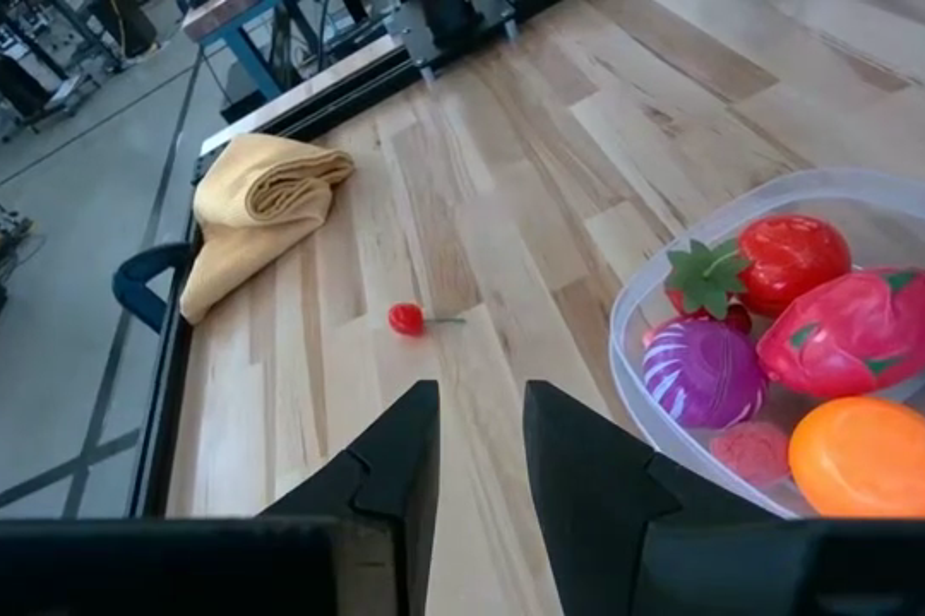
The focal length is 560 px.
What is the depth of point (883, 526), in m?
0.036
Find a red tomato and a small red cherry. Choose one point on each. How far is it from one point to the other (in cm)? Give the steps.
Red tomato: at (792, 245), depth ≈ 25.7 cm
Small red cherry: at (405, 315), depth ≈ 38.9 cm
Difference across the image ≈ 19.2 cm
Depth difference = 38.9 - 25.7 = 13.2 cm
Straight-line distance = sqrt(difference across the image^2 + depth difference^2) = sqrt(19.2^2 + 13.2^2) = 23.3 cm
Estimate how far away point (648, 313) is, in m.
0.323
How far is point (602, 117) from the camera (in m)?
0.458
